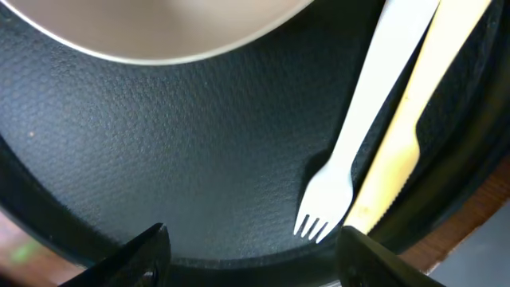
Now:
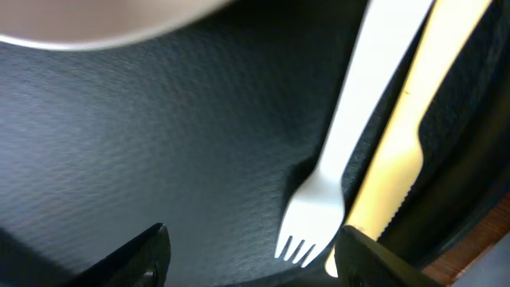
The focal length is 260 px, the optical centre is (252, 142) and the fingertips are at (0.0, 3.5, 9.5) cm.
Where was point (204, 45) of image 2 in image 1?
[240, 57]
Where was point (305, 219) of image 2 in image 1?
[320, 200]
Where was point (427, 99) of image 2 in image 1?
[423, 103]
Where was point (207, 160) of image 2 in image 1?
[238, 151]
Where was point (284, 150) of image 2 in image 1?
[303, 143]
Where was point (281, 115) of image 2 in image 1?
[302, 115]
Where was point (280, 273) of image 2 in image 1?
[298, 248]
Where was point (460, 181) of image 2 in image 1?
[449, 171]
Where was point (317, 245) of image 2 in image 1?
[329, 223]
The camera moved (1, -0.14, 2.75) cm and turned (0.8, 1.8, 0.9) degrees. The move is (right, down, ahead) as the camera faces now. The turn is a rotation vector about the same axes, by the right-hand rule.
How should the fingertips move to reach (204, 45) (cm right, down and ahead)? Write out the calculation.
In image 1: (240, 57)
Lens distortion: small
Corrected for the turn = (240, 57) rotated by (-0.8, -1.8, -0.9) degrees = (231, 61)
Parallax in x = 231 - 204 = 27 px
Pixels from centre = 231 - 252 = -21 px
Depth = (focal length * move right - pixels from centre * move ahead) / parallax = (260 * 1 - (-21) * 2.75) / 27 = (260 - (-57.75)) / 27 = 317.75 / 27 = 11.8 cm
Right of the camera = (x - centre x) * depth / focal length = (204 - 252) * 11.8 / 260 = -2.2 cm
Down from the camera = (y - centre y) * depth / focal length = (45 - 142) * 11.8 / 260 = -4.4 cm
Offset = (right, down, depth) - fingertips = (-2.2, -4.4, 11.8) - (0.0, 3.5, 9.5) = (-2.2, -7.9, 2.3) cm
Between the fingers? no
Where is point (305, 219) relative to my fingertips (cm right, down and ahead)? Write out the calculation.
In image 1: (320, 200)
Lens distortion: small
Corrected for the turn = (320, 200) rotated by (-0.8, -1.8, -0.9) degrees = (312, 202)
Parallax in y = 202 - 219 = -17 px
Pixels from centre = 202 - 142 = 60 px
Depth = (focal length * move down - pixels from centre * move ahead) / parallax = (260 * (-0.14) - 60 * 2.75) / (-17) = (-36.4 - 165) / (-17) = -201.4 / (-17) = 11.8 cm
Right of the camera = (x - centre x) * depth / focal length = (305 - 252) * 11.8 / 260 = 2.4 cm
Down from the camera = (y - centre y) * depth / focal length = (219 - 142) * 11.8 / 260 = 3.5 cm
Offset = (right, down, depth) - fingertips = (2.4, 3.5, 11.8) - (0.0, 3.5, 9.5) = (2.4, 0.0, 2.3) cm
Between the fingers? no
